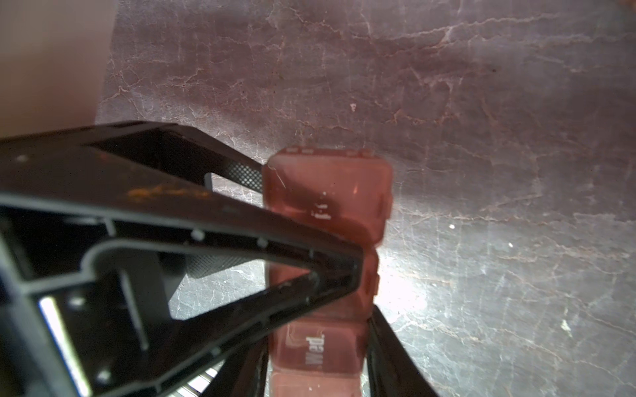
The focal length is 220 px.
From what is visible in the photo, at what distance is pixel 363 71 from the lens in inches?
6.75

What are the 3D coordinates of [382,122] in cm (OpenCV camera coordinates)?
(5.2, -5.1, 17.2)

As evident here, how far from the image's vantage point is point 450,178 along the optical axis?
16.3 centimetres

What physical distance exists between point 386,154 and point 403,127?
0.022 m

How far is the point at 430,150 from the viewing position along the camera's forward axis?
6.49 inches

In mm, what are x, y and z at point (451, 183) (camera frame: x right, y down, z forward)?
(100, -6, 163)

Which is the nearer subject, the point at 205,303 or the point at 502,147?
the point at 502,147

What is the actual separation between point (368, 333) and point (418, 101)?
148 mm

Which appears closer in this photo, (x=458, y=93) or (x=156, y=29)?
(x=458, y=93)

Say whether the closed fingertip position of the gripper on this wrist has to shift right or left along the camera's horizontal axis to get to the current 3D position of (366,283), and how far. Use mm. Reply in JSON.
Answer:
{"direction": "right", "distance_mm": 19}

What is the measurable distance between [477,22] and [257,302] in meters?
0.202

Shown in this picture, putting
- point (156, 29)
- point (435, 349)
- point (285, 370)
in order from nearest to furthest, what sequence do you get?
point (285, 370)
point (435, 349)
point (156, 29)

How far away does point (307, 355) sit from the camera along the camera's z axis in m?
0.089

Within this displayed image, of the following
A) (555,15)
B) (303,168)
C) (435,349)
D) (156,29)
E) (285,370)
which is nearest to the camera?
(303,168)

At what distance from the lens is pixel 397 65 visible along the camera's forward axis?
0.164 meters

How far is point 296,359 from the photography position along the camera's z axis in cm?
9.0

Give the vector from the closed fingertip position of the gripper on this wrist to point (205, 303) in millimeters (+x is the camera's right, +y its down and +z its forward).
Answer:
(-119, 65, 153)

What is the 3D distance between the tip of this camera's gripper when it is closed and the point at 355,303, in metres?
0.025

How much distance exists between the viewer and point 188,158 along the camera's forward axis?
0.092 m

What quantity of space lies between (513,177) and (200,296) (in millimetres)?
303

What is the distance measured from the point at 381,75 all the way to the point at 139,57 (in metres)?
0.246

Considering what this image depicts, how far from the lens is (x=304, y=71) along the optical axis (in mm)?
184

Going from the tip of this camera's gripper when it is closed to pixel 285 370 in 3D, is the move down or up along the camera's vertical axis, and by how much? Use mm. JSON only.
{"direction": "down", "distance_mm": 18}

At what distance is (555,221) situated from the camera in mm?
148

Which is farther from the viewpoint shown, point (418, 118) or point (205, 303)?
point (205, 303)

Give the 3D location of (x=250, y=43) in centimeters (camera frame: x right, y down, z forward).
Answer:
(-5.6, -12.2, 19.5)

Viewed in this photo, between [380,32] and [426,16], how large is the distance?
0.031 meters
